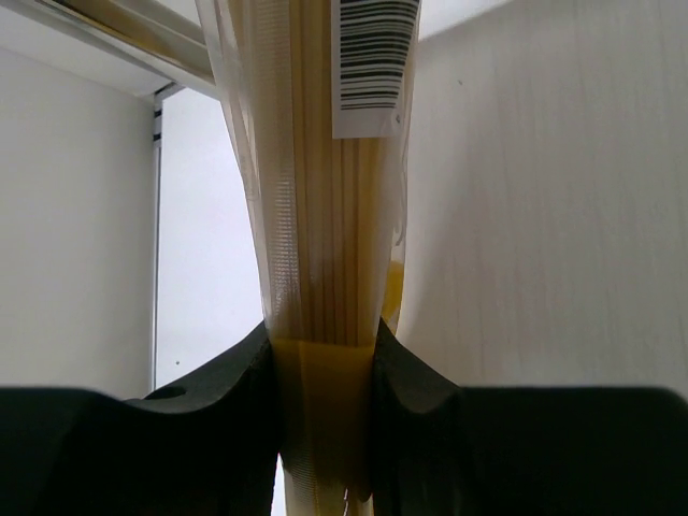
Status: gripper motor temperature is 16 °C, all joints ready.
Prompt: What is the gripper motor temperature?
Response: 16 °C

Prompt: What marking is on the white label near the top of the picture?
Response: A barcode of black lines

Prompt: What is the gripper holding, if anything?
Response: It is holding a clear and yellow packet of spaghetti.

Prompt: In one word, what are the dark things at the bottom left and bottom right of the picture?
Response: Fingers

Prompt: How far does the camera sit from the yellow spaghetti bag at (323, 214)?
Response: about 0.091 meters

